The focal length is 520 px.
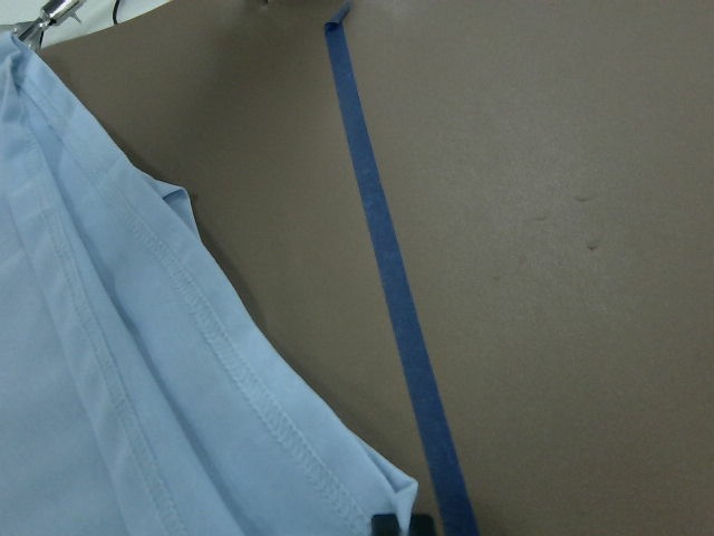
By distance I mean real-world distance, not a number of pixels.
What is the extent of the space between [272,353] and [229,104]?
0.137 meters

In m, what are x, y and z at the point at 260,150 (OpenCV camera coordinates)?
(-0.046, -0.055, 0.243)

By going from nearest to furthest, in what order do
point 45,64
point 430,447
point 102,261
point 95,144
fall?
point 430,447
point 102,261
point 95,144
point 45,64

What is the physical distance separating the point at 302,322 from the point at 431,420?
0.199 ft

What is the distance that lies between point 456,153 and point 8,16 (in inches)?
21.85

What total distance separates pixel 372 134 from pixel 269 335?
10.3 cm

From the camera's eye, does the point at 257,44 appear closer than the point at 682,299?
No

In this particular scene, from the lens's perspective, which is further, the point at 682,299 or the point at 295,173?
the point at 295,173

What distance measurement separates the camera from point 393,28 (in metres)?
0.264

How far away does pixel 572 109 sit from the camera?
8.76 inches

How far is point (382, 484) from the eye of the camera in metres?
0.162

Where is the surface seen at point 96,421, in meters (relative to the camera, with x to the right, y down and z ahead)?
(-0.099, 0.059, 0.194)

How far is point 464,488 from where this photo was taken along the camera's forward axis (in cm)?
16.4

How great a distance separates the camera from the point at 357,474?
16.5 centimetres

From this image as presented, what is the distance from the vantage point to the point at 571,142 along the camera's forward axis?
21.5 cm

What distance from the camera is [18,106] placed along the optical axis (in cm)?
28.1

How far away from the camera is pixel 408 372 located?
184 mm

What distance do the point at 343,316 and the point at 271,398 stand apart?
4.0 centimetres

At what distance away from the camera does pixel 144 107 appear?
0.888 feet

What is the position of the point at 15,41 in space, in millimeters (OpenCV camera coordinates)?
(-198, -129, 295)

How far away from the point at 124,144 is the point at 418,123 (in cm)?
14.9

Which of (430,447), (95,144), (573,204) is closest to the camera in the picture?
(430,447)

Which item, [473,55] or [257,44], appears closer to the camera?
[473,55]
